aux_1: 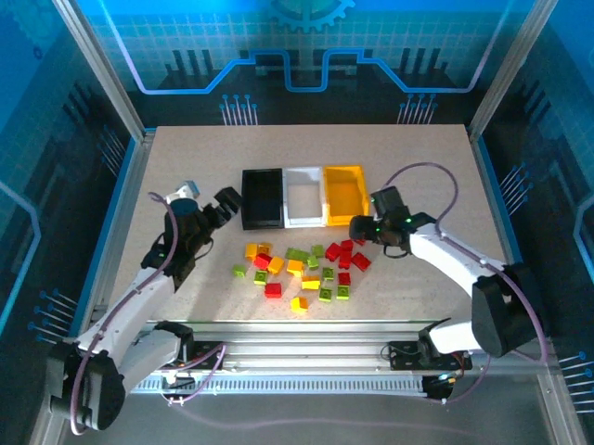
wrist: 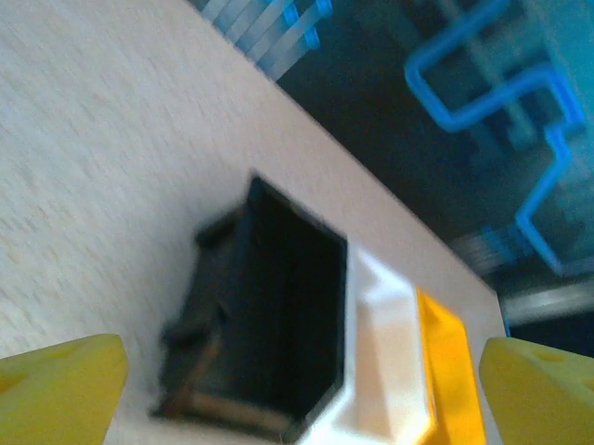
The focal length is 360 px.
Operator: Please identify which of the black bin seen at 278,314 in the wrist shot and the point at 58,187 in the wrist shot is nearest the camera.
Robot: the point at 58,187 in the wrist shot
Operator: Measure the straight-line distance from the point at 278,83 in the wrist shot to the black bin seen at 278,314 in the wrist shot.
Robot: 34.2cm
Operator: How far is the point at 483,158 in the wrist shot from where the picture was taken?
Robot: 58.0cm
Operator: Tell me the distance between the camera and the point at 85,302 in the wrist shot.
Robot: 24.2cm
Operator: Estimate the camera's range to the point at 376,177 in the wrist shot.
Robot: 64.3cm
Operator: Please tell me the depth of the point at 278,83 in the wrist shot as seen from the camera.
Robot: 52.8cm
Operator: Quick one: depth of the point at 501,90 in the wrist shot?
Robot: 49.2cm
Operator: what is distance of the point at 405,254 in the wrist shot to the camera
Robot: 60.9cm
